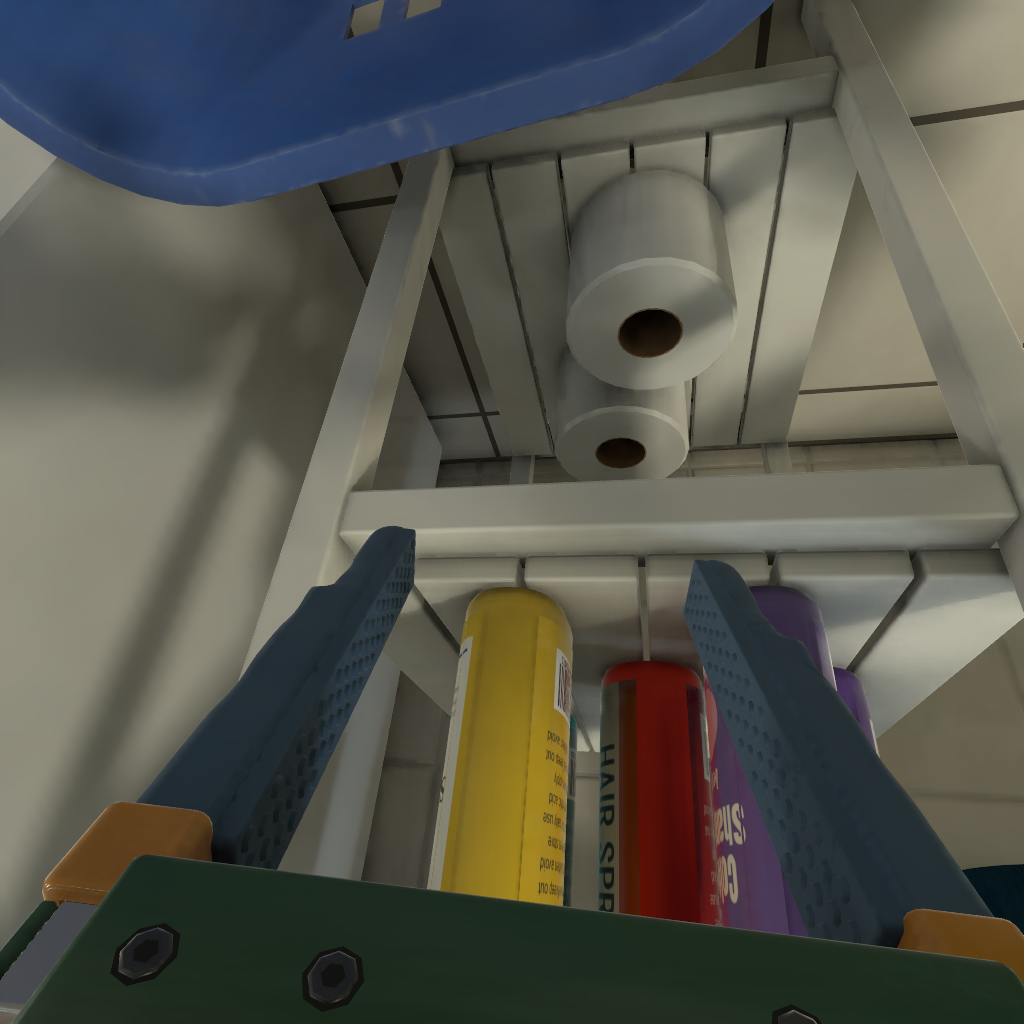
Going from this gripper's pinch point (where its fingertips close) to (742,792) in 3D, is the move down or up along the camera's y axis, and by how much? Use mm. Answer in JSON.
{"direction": "down", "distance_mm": 75}

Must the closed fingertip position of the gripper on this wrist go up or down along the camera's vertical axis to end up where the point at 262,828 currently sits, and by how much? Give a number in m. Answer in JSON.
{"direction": "down", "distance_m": 0.024}

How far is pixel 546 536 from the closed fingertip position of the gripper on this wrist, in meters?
0.073

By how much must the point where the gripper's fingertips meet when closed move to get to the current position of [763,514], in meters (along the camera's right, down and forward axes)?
(0.079, -0.015, 0.052)

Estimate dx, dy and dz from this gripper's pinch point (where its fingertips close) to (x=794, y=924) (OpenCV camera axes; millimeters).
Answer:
(69, 100, 7)

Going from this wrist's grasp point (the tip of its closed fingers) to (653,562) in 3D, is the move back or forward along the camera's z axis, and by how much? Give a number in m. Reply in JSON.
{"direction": "forward", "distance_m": 0.073}

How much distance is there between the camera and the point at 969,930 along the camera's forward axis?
0.067 m

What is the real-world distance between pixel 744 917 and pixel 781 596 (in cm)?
10.3

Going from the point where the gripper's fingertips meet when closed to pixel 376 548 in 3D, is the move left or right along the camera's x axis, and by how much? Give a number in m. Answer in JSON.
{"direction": "left", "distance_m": 0.043}

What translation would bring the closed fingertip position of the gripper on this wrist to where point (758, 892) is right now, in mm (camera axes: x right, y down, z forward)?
(63, 97, 16)

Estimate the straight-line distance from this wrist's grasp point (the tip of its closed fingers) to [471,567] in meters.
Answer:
0.092

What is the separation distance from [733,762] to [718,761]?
1.2 cm

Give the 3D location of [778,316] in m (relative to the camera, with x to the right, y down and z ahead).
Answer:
(0.216, -0.158, 0.501)

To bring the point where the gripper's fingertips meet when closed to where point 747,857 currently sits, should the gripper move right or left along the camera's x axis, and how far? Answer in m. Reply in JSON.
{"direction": "right", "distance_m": 0.062}

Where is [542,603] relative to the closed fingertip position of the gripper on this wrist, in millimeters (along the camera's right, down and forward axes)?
(2, 21, 82)

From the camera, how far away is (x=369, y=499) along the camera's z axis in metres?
0.260

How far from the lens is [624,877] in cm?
26.5

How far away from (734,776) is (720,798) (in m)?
0.014

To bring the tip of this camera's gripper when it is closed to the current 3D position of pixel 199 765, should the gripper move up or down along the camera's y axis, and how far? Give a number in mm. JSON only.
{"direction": "down", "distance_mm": 17}

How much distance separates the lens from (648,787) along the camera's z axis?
0.279m
